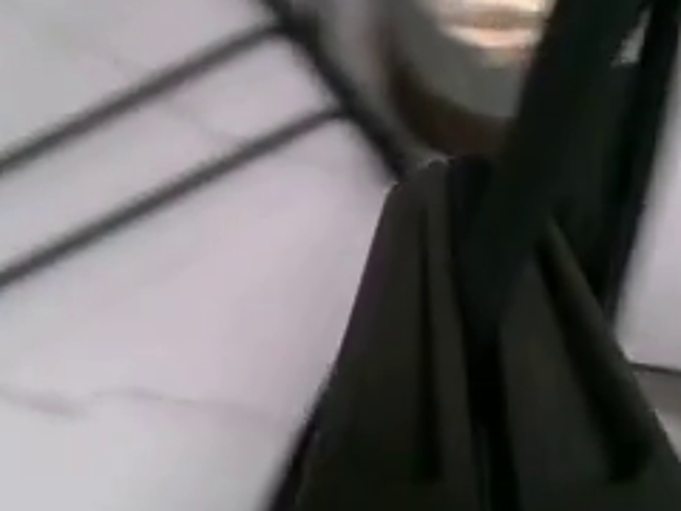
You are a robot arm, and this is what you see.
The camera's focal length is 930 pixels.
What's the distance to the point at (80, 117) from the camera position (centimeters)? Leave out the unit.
119.6

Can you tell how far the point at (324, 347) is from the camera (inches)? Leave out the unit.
40.4

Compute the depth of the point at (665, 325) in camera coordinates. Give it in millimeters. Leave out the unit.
1048

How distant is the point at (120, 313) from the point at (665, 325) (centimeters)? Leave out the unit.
62.5

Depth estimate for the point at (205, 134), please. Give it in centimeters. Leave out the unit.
119.3

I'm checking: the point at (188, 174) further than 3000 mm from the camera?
No.

